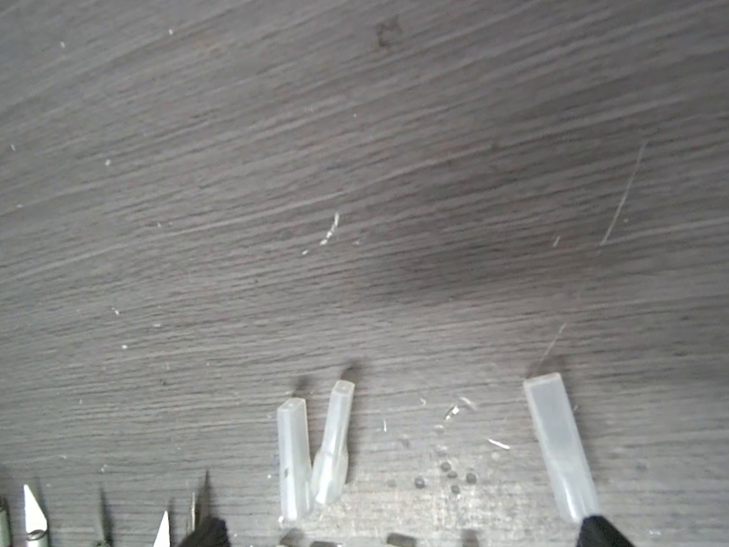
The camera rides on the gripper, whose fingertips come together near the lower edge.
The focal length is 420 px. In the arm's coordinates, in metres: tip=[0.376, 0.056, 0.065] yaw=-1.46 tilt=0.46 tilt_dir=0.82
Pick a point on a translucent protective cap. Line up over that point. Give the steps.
Translucent protective cap: pixel (571, 478)
Where the gripper would land: (463, 437)
Gap right in the image ≈ 0.035 m
Gap up in the image ≈ -0.007 m
Image right, in the arm's axes = (cos(yaw), sin(yaw)) = (cos(-1.46), sin(-1.46)) = (0.111, -0.994)
Image up, in the arm's axes = (-sin(yaw), cos(yaw)) = (0.994, 0.111)
Move = gap right × image right + gap up × image up = 0.035 × (0.111, -0.994) + (-0.007) × (0.994, 0.111) = (-0.003, -0.036) m
Goal = tip + move = (0.376, 0.056) + (-0.003, -0.036) = (0.373, 0.020) m
Distance to move = √((-0.003)² + (-0.036)²) = 0.036 m
Lined up before the move (within 0.02 m)? 0.036 ≥ 0.02, so no
